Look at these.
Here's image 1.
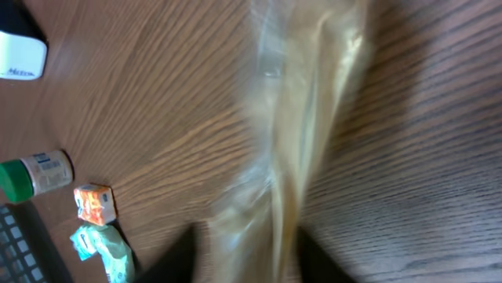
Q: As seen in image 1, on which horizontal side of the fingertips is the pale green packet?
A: left
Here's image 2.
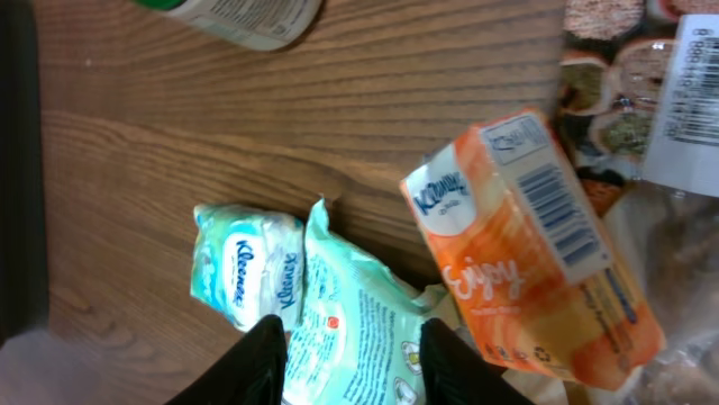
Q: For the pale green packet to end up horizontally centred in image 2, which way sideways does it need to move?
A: right
